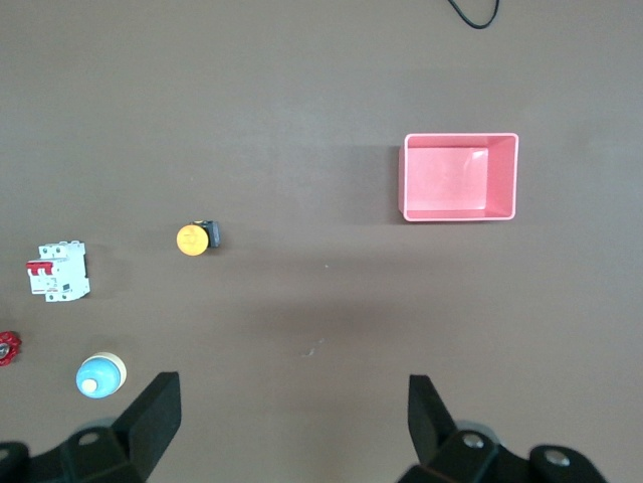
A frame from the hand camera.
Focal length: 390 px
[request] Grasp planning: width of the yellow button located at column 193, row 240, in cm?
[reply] 3.8
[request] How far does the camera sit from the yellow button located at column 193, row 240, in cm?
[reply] 48.7
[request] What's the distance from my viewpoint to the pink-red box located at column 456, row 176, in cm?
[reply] 55.9
